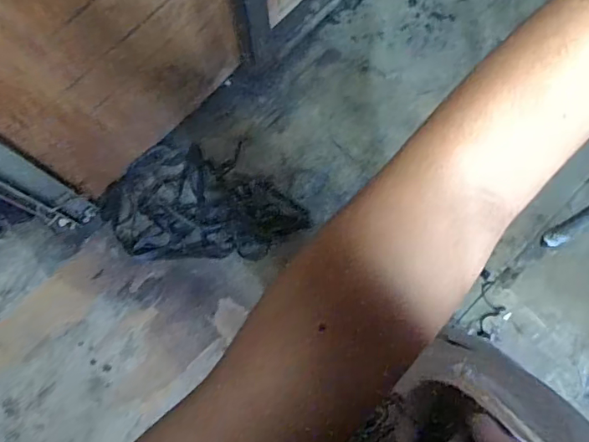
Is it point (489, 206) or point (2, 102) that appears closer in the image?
point (489, 206)

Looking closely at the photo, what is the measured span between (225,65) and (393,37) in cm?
57.6

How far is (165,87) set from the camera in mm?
1440

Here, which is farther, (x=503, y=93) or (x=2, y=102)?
(x=2, y=102)

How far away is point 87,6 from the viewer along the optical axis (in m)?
1.055

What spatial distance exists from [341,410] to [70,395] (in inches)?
55.27

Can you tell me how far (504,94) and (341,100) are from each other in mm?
1521

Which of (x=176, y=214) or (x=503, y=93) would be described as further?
(x=176, y=214)

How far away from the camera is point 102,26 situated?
44.64 inches

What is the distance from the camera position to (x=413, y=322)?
260mm

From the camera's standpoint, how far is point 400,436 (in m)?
0.258

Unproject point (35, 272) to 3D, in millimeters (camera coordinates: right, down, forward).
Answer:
(-736, 146, 1535)

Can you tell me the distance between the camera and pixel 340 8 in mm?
1712

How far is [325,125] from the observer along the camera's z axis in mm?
1684

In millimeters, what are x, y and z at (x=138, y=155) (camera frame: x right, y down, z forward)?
(-438, -185, 1518)

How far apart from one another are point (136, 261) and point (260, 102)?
611 millimetres

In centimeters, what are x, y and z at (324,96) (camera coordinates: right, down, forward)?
(9.5, -39.7, 172.7)

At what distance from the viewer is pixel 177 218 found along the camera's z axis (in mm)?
1555

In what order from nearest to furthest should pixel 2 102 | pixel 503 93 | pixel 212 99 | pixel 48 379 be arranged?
pixel 503 93, pixel 2 102, pixel 48 379, pixel 212 99

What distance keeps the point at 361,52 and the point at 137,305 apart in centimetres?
104.0

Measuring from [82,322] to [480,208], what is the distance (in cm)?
143.8

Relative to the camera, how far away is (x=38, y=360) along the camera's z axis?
1.481 metres

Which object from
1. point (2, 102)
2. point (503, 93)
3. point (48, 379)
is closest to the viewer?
point (503, 93)
